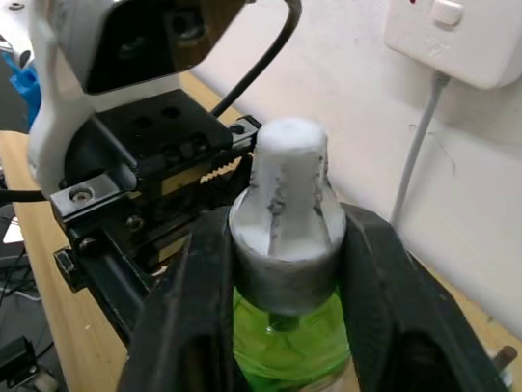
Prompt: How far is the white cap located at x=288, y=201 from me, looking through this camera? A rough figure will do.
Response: around 7 centimetres

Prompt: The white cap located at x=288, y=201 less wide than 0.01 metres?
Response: no

